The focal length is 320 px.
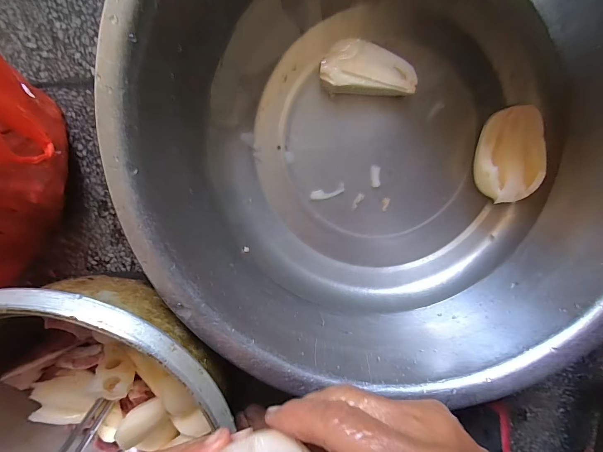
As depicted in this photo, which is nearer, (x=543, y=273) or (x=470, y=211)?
(x=543, y=273)

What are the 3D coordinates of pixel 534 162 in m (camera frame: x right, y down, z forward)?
(0.222, -0.061, 0.305)

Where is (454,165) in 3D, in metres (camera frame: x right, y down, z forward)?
(0.161, -0.063, 0.336)

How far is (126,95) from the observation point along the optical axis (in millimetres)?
216

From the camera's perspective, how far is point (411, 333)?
320 mm

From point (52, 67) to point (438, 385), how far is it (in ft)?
1.535

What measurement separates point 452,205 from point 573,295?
12.8 centimetres

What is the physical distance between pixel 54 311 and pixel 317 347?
0.647 feet

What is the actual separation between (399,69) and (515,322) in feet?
0.836

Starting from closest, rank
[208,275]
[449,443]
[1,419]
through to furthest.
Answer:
[449,443], [208,275], [1,419]

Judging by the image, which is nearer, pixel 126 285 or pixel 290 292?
pixel 126 285

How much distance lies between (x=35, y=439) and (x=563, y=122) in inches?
23.93

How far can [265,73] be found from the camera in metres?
0.318

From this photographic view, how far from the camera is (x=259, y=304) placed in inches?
11.48

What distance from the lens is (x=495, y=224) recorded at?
1.115ft

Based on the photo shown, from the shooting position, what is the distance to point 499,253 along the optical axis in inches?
13.29

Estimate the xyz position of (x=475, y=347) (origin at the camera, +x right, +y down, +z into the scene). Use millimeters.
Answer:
(158, 110, 290)

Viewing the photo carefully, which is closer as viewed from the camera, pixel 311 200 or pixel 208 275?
pixel 208 275

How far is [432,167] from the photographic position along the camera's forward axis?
1.103 feet

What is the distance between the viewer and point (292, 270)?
338mm

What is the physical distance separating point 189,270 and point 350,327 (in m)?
0.169

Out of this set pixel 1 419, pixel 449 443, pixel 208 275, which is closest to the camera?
pixel 449 443

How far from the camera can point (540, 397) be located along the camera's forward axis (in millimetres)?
411
